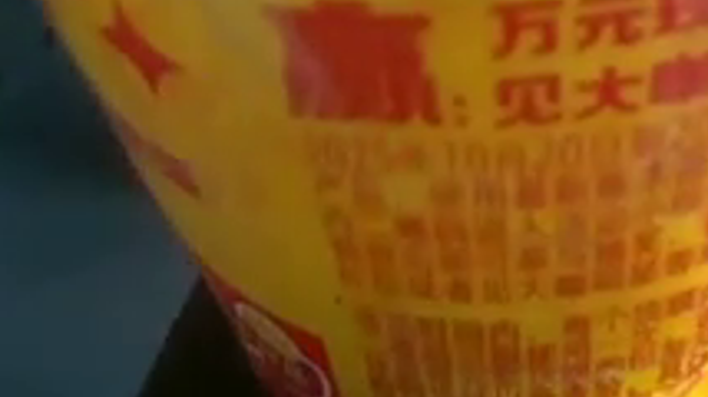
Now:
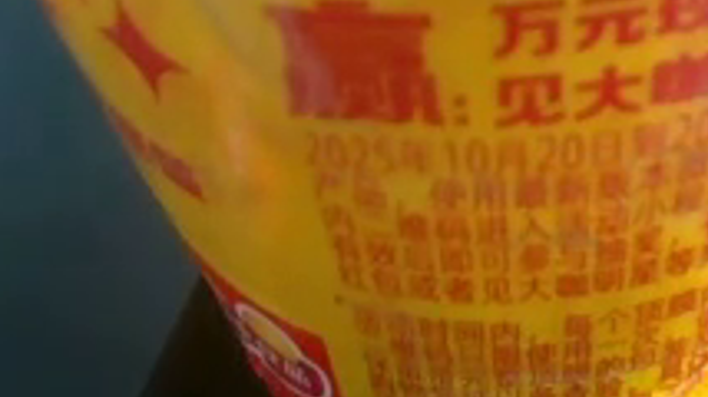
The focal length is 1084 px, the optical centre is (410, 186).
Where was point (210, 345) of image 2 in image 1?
on the gripper
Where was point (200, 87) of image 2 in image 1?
on the gripper
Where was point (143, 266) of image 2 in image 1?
out of view
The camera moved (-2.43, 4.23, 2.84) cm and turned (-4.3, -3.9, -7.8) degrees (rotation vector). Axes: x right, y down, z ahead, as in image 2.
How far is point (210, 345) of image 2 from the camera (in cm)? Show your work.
In image 1: it moves with the camera, so can't triangulate
Estimated depth ≈ 9.3 cm
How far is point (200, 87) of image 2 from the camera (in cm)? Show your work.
In image 1: it moves with the camera, so can't triangulate
Estimated depth ≈ 4.9 cm
